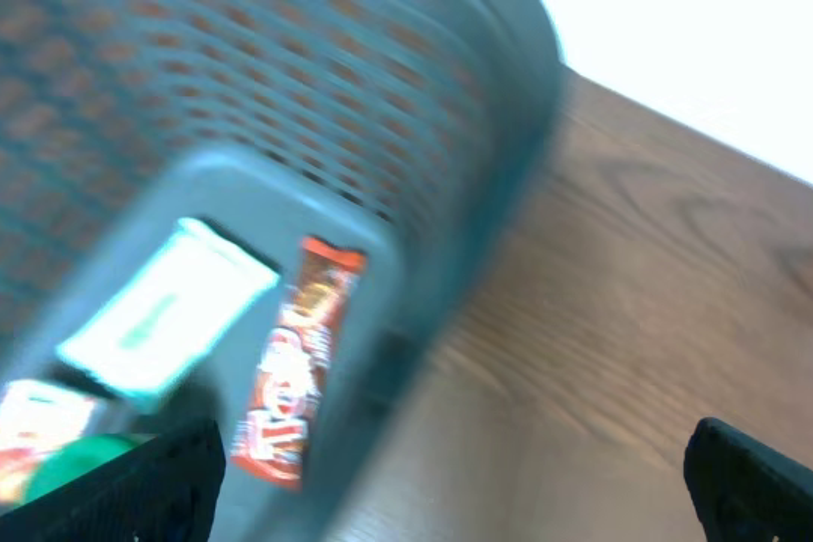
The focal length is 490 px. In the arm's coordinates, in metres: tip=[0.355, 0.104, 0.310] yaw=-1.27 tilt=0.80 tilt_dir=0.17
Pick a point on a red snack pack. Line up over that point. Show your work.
Red snack pack: at (271, 441)
Where the gripper would land: (391, 443)
Gap right in the picture ≈ -0.085 m
Gap up in the picture ≈ 0.000 m
Picture right, in the arm's axes = (cos(yaw), sin(yaw)) = (cos(-1.27), sin(-1.27)) = (0.296, -0.955)
Picture up, in the arm's axes = (-sin(yaw), cos(yaw)) = (0.955, 0.296)
Move = gap right · picture right + gap up · picture up = -0.085 · (0.296, -0.955) + 0.000 · (0.955, 0.296) = (-0.025, 0.081) m
Goal = tip + move = (0.355, 0.104) + (-0.025, 0.081) = (0.330, 0.185) m
Distance to move = √((-0.025)² + 0.081²) = 0.085 m
Lined up to begin with (within 0.02 m)? 0.085 ≥ 0.02, so no
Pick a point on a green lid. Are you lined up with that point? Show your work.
Green lid: at (80, 456)
Where the gripper would land: (391, 443)
Gap right in the picture ≈ -0.175 m
Gap up in the picture ≈ -0.011 m
Picture right, in the arm's axes = (cos(yaw), sin(yaw)) = (cos(-1.27), sin(-1.27)) = (0.296, -0.955)
Picture up, in the arm's axes = (-sin(yaw), cos(yaw)) = (0.955, 0.296)
Move = gap right · picture right + gap up · picture up = -0.175 · (0.296, -0.955) + (-0.011) · (0.955, 0.296) = (-0.062, 0.164) m
Goal = tip + move = (0.355, 0.104) + (-0.062, 0.164) = (0.293, 0.268) m
Distance to move = √((-0.062)² + 0.164²) = 0.175 m
Lined up (within 0.02 m)? 0.175 ≥ 0.02, so no
